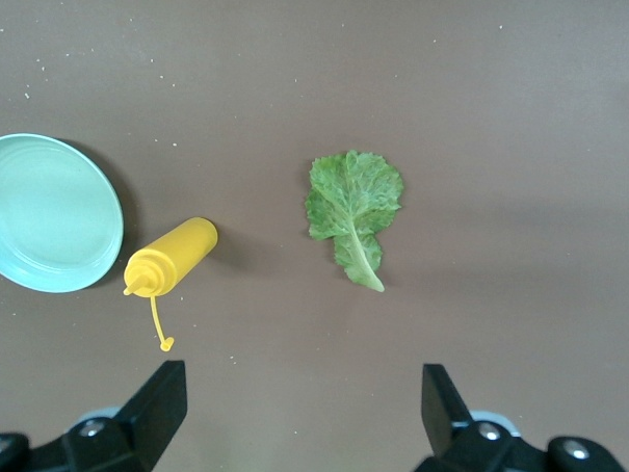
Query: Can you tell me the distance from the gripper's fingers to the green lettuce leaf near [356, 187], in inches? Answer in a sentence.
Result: The green lettuce leaf is 12.9 inches away.
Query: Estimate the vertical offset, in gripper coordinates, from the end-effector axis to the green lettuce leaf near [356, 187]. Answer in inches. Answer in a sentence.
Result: Go 2.7 inches up.
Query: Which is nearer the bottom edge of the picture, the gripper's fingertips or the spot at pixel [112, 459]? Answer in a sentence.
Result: The spot at pixel [112, 459] is nearer the bottom of the picture than the gripper's fingertips.
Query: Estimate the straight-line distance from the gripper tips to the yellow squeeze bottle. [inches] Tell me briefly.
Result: About 10.0 inches.
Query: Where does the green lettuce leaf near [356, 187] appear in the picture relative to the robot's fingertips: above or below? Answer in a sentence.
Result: In the picture, the green lettuce leaf near [356, 187] is above the robot's fingertips.
